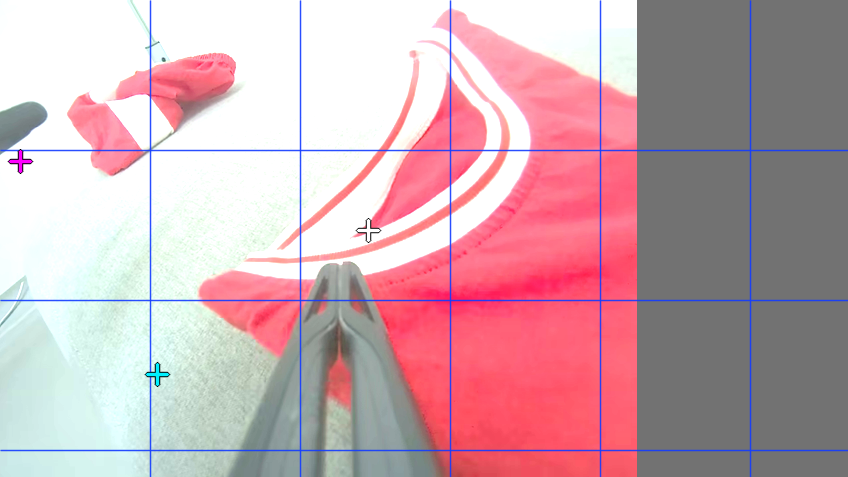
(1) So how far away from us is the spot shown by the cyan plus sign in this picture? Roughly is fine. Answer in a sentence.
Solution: In this image, the depth of the spot shown by the cyan plus sign is roughly 6 in.
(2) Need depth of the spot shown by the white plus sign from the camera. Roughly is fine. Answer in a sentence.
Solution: Along the camera's viewing axis, the spot shown by the white plus sign is 5 in out.
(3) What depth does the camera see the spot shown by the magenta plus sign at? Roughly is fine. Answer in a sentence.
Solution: In this image, the depth of the spot shown by the magenta plus sign is roughly 33 in.
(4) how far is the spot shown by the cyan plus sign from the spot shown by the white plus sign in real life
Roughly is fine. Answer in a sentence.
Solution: The distance separating the spot shown by the white plus sign and the spot shown by the cyan plus sign is roughly 5 in.
